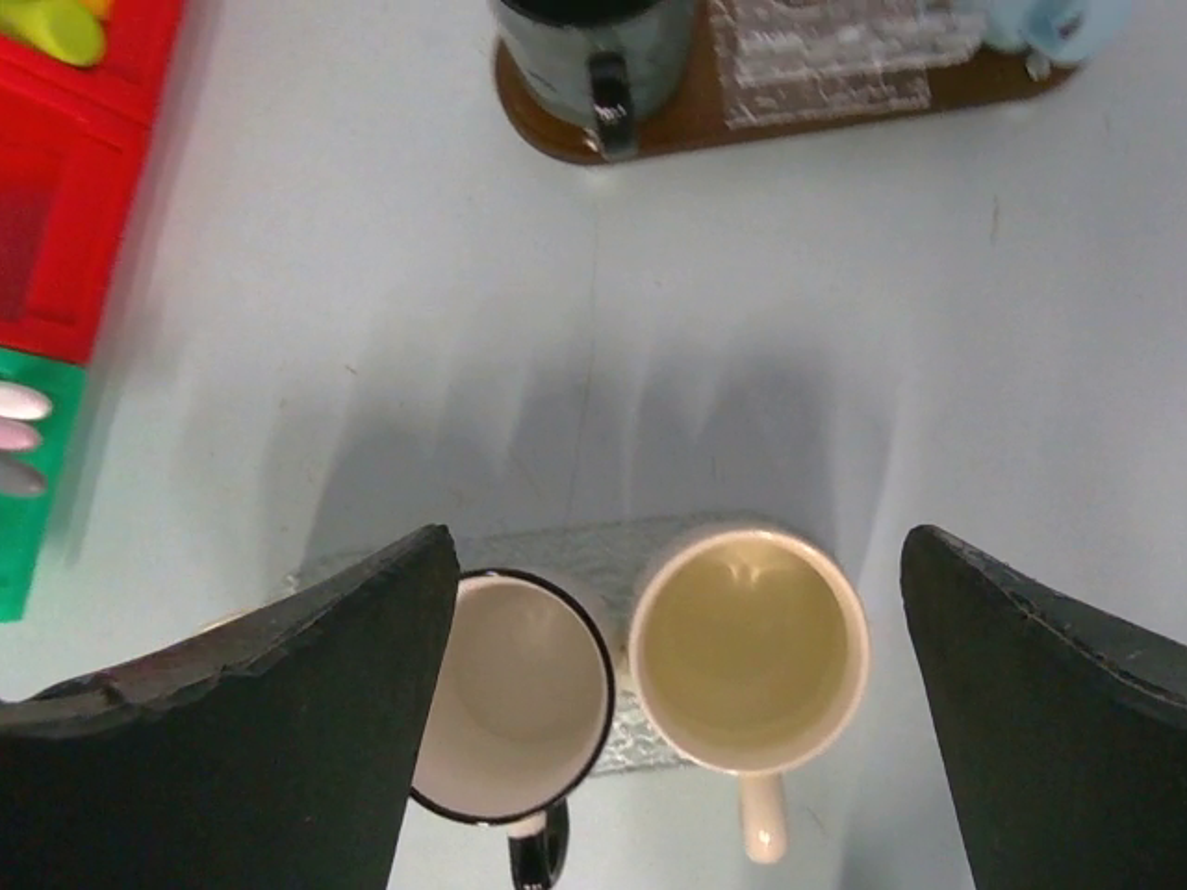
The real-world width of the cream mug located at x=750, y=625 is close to 0.09 m.
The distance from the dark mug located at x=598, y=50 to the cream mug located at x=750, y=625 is 0.25 m.
